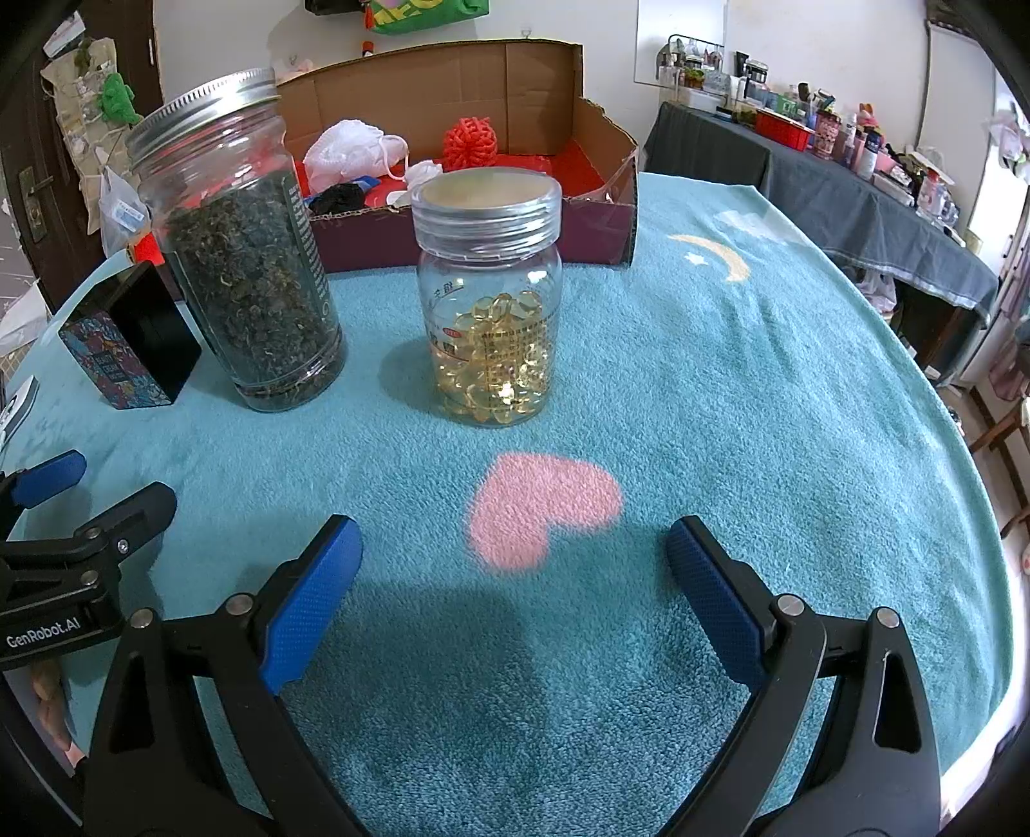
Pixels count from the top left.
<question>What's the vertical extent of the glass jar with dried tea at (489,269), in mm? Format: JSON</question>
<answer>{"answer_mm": 77}</answer>
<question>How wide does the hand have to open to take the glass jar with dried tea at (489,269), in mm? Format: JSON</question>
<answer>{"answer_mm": 41}</answer>
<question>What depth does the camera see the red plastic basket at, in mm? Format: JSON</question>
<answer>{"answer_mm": 612}</answer>
